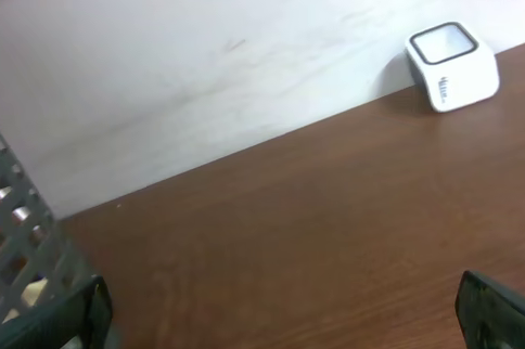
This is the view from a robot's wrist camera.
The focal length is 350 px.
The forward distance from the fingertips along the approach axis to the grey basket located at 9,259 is 12 centimeters.
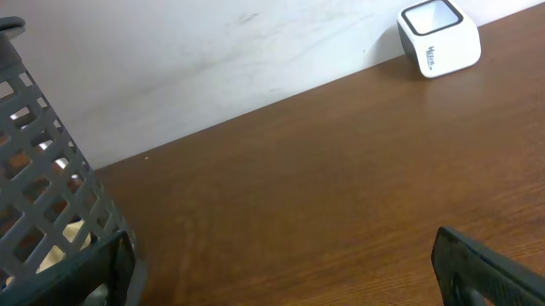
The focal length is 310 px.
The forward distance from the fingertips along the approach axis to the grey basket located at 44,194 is 12 centimeters.
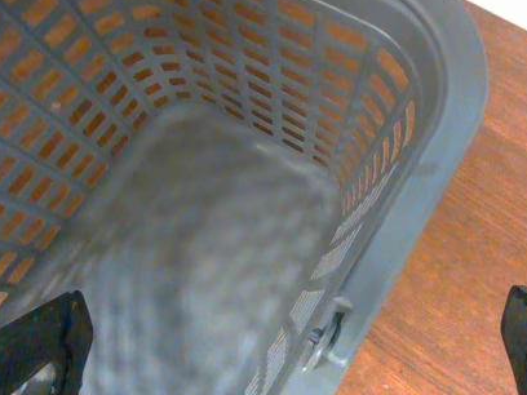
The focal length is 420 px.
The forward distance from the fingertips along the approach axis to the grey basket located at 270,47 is 23 centimeters.
